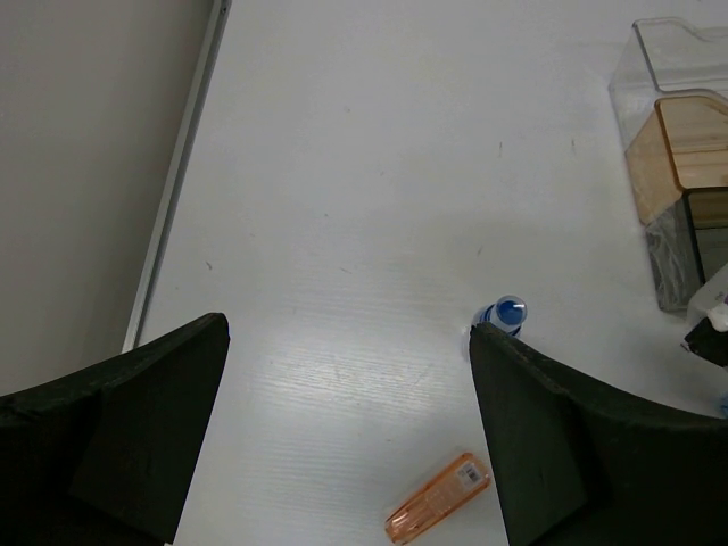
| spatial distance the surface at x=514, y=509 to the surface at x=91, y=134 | 17.8 in |
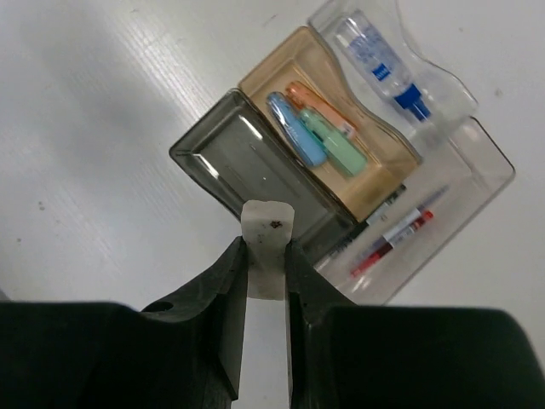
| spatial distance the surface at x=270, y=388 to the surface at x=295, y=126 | 11.3 in |
